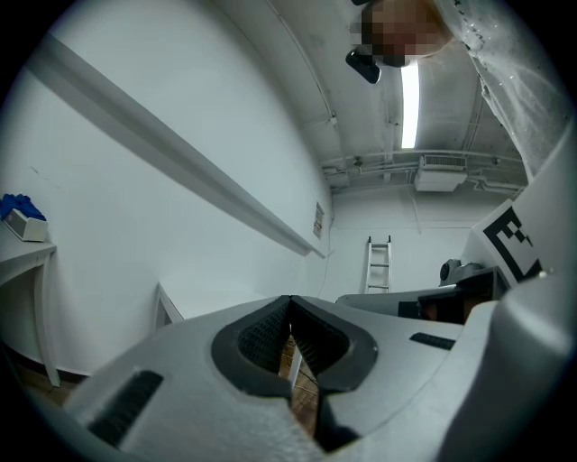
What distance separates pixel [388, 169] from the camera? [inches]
The depth is 86.3 inches.
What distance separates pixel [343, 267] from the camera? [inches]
The depth is 93.4 inches.
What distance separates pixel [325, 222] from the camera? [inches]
The depth is 99.5 inches.
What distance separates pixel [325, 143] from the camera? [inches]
The depth is 79.4 inches.
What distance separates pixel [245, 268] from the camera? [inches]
The depth is 43.6 inches.
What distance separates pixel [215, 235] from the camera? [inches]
The depth is 34.4 inches.
